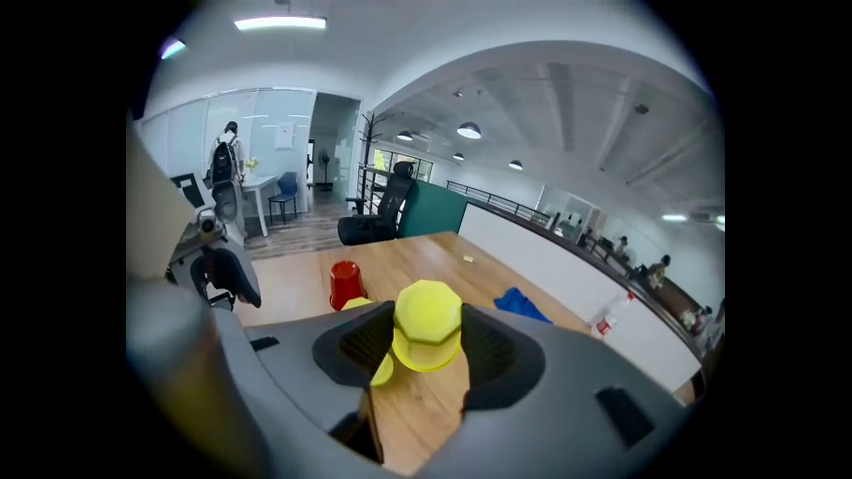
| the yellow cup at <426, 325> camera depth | 8.3 centimeters |
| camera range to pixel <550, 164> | 368.8 centimeters |
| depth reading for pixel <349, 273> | 20.6 centimeters |
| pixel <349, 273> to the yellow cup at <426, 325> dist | 17.5 centimeters |
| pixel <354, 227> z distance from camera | 128.3 centimeters |
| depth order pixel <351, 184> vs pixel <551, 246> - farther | pixel <351, 184> |
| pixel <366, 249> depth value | 52.4 centimeters |
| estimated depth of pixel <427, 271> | 49.3 centimeters |
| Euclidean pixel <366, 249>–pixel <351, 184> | 280.7 centimeters |
